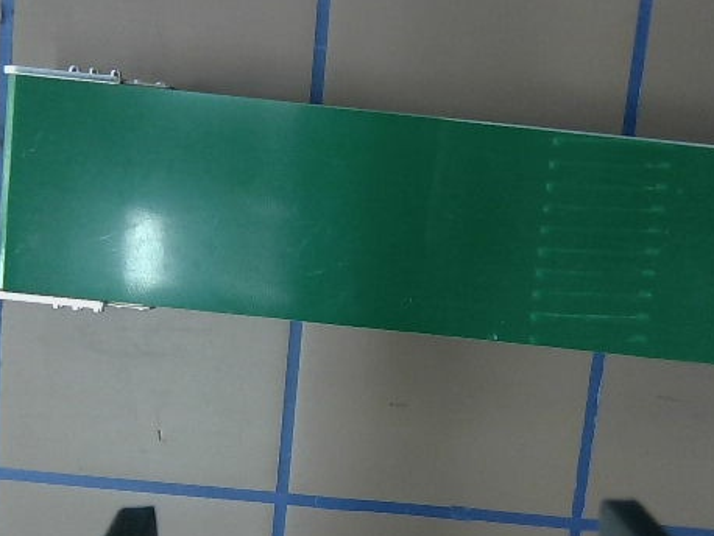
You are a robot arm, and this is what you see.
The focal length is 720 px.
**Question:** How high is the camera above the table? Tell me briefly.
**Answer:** The camera is at 560 mm.

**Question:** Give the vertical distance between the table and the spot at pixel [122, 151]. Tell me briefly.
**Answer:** Its height is 71 mm.

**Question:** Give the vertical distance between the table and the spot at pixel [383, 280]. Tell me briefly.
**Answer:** It's 71 mm up.

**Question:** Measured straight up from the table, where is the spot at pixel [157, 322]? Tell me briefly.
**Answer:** Its height is 0 mm.

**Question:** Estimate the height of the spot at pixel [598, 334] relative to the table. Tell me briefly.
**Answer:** It's 71 mm up.

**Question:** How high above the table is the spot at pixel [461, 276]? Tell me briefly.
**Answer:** It's 71 mm up.

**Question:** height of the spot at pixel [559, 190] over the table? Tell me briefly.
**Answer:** It's 70 mm up.

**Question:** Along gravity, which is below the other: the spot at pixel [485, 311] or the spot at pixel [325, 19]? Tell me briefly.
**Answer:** It's the spot at pixel [325, 19].

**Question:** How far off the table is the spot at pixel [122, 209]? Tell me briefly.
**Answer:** Its height is 70 mm.

